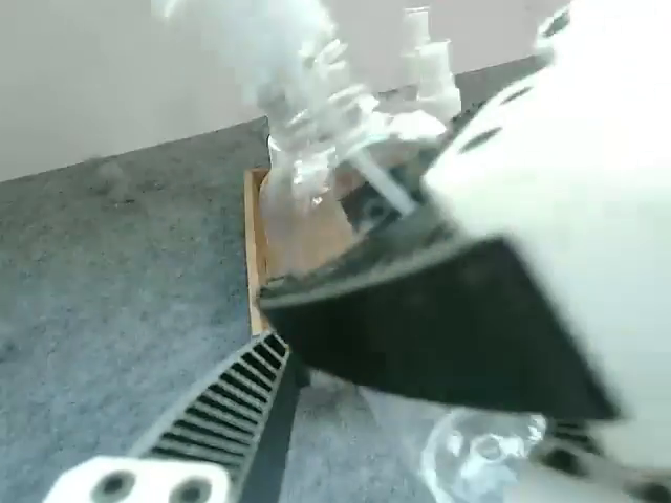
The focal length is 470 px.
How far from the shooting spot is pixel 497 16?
20.27 inches

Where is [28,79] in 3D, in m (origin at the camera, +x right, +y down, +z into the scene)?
(-0.262, -0.147, 0.404)

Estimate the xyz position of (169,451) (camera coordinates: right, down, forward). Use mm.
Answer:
(-29, 34, 82)

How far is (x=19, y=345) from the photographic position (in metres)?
0.30

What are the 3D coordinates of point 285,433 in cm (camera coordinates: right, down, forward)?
(-1.1, 4.0, 10.5)

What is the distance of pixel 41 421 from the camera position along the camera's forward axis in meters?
0.26

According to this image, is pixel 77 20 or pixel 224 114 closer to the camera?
pixel 77 20

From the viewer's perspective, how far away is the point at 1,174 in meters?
0.45

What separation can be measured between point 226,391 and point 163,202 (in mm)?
333

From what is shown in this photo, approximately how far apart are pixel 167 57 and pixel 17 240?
20.2 cm

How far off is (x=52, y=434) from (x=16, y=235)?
196 millimetres

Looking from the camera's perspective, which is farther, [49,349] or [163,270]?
[163,270]

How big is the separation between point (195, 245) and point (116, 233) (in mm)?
69

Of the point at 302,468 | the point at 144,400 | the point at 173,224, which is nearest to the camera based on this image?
the point at 302,468

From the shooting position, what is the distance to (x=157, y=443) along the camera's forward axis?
0.08m

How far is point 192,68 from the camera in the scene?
44.4cm

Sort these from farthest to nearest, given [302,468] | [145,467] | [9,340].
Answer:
[9,340], [302,468], [145,467]

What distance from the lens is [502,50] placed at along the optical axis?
54.8 cm

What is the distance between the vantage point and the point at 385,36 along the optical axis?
49.7cm

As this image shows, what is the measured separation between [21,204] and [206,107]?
18.7cm

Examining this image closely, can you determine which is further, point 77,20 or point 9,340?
point 77,20

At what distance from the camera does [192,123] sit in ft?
1.58

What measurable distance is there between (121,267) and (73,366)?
0.08 meters
